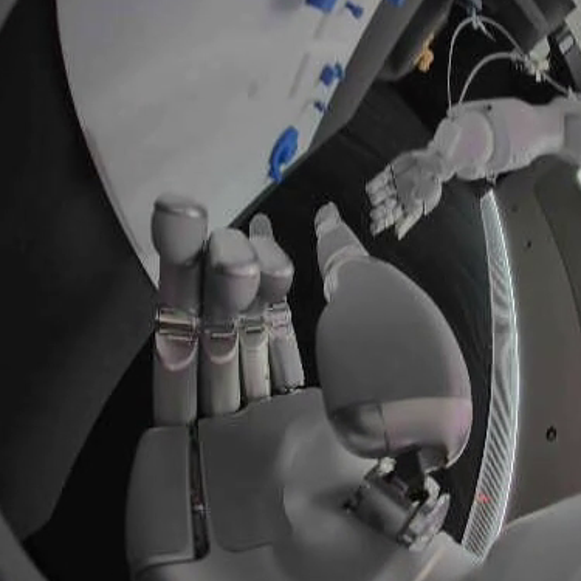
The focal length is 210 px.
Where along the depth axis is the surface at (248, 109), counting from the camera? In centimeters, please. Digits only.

17.4

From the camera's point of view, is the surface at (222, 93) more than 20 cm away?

no

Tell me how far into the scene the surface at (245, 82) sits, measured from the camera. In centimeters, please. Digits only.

14.3

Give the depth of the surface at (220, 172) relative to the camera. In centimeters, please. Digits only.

21.3

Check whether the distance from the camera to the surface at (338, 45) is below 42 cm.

yes

